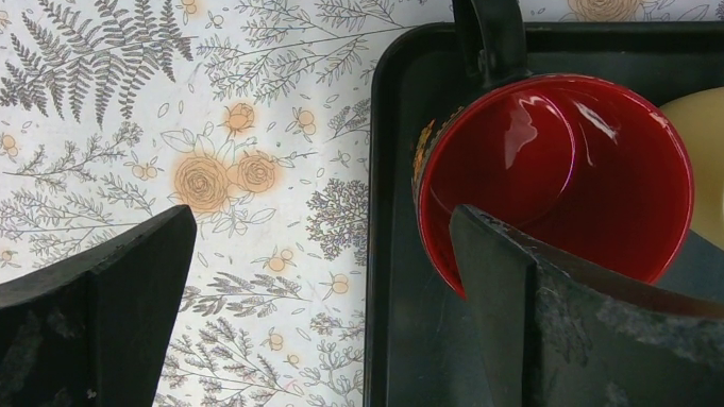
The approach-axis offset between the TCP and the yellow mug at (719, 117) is 6.0cm.
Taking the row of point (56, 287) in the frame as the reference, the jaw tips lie above it.
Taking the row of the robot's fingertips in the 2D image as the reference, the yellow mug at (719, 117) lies above it.
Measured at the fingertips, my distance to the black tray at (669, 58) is 24.4cm.
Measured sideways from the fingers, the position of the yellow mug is 17.4cm to the right.
